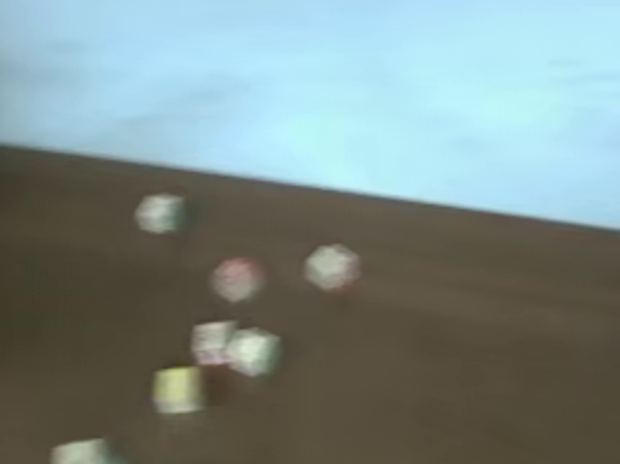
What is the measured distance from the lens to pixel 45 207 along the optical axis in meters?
0.92

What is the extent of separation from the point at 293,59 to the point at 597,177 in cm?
32.9

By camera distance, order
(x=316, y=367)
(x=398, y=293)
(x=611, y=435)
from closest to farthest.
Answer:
(x=611, y=435) < (x=316, y=367) < (x=398, y=293)

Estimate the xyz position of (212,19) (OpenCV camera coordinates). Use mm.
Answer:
(-100, -216, 760)

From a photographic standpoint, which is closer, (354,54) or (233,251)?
(354,54)

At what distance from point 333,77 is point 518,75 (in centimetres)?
18.0

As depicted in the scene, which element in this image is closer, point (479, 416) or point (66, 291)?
point (479, 416)

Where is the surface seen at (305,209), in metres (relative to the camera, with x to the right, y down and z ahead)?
(-0.007, -0.026, 0.883)

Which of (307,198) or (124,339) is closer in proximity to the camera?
(124,339)

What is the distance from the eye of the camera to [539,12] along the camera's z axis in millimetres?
663

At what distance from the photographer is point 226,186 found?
3.007 feet

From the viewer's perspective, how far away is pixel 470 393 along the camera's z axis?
0.71m

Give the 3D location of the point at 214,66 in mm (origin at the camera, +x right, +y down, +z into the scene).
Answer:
(-103, -179, 805)

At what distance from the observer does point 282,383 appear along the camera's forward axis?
2.383 feet

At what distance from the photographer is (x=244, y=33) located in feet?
2.50

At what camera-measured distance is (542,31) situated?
2.221 ft

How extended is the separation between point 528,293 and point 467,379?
0.12 meters

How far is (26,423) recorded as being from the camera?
0.71m

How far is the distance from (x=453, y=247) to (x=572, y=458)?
25.3cm

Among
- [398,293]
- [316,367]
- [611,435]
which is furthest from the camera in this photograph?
[398,293]

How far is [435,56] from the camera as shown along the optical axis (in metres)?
0.72

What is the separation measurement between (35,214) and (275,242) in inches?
12.05

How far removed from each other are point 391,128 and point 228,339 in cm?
28.0
